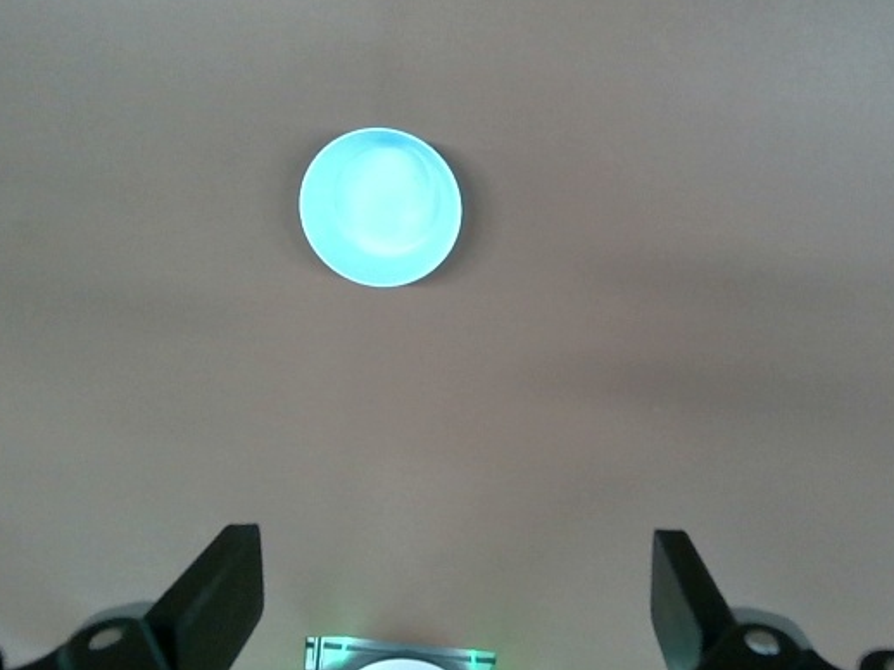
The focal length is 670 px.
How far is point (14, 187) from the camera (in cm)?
52.3
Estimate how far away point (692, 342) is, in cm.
58.9
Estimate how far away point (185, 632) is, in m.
0.115
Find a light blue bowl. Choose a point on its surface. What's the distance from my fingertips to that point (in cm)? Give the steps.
Where the fingertips would meet: pixel (462, 544), depth ≈ 16.4 cm
Light blue bowl: pixel (382, 211), depth ≈ 53.9 cm
Ahead = object depth - fingertip depth = 53.9 - 16.4 = 37.5 cm
Right of the fingertips ≈ -8.9 cm
Down from the fingertips ≈ -13.2 cm
Distance = √(ahead² + right² + down²) = √(37.5² + (-8.9)² + (-13.2)²) = 40.7 cm
